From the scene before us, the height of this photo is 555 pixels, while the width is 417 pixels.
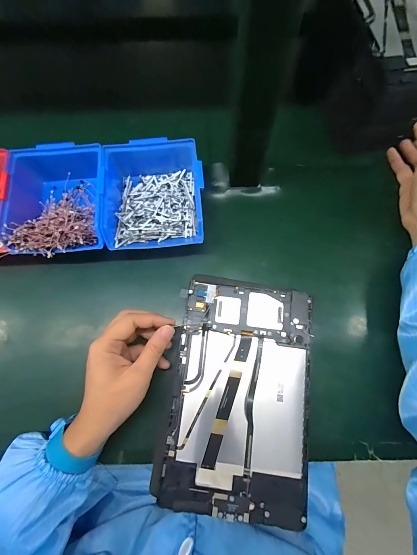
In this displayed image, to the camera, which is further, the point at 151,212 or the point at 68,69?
the point at 68,69

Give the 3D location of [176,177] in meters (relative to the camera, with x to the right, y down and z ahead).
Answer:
(-0.046, -0.147, 0.409)

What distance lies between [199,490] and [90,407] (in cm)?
14.0

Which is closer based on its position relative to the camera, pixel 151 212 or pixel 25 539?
pixel 25 539

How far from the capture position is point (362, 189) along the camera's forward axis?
0.41 metres

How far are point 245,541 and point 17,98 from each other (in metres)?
1.32

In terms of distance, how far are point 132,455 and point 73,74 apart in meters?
1.32

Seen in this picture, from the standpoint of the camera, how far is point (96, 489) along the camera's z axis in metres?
0.39

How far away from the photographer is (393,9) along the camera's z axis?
14.71 inches

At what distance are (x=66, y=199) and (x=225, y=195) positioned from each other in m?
0.22

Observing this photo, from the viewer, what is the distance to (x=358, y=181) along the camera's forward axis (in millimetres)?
412

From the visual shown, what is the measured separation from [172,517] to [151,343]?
0.20m

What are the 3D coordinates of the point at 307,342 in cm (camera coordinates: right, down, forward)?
(11.6, 7.5, 32.5)

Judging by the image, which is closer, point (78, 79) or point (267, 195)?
point (267, 195)

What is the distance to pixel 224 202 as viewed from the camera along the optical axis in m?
0.40

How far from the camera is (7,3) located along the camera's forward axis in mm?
831

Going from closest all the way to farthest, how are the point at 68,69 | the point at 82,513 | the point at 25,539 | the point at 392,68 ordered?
the point at 25,539, the point at 392,68, the point at 82,513, the point at 68,69

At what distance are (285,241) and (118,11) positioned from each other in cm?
117.8

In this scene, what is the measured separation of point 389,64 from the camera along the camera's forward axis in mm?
339

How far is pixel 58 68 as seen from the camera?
104.6 centimetres

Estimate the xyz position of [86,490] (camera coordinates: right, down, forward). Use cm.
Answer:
(-12.9, 22.5, 29.5)

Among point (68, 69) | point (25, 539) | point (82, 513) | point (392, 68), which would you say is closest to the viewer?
point (25, 539)

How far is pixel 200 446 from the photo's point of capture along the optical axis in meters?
0.30
